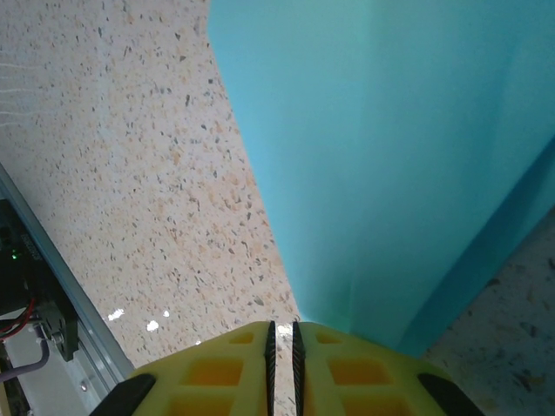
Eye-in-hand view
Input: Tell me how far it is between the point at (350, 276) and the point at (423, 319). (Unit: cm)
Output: 2.1 centimeters
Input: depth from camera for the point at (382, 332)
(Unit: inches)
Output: 3.5 inches
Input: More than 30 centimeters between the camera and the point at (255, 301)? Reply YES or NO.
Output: NO
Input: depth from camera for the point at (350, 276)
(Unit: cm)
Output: 9.3 centimeters
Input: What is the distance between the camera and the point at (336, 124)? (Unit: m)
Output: 0.087 meters
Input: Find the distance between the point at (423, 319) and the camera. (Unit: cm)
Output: 8.1 centimeters
